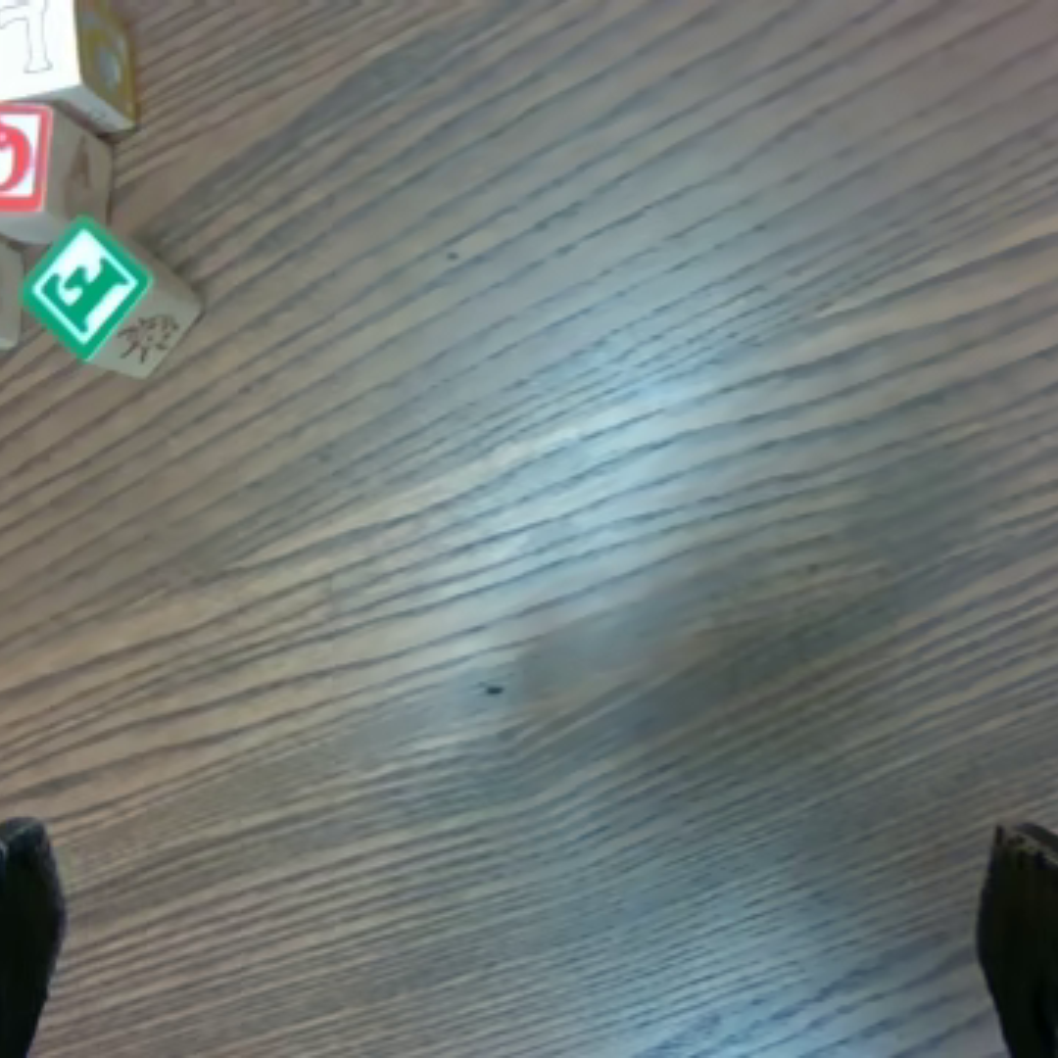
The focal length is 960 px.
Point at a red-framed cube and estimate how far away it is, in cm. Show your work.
Location: (30, 166)
Edge pixels: (29, 104), (29, 242)
Apparent span = 242 - 104 = 138 px
Real span ≈ 3.7 cm
Depth = focal length * real span / apparent span = 960 * 3.7 / 138 = 25.7 cm
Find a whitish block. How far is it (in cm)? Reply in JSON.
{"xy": [48, 42], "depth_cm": 26.0}
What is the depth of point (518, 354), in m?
0.268
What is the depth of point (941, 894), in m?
0.248
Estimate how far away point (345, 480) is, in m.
0.276
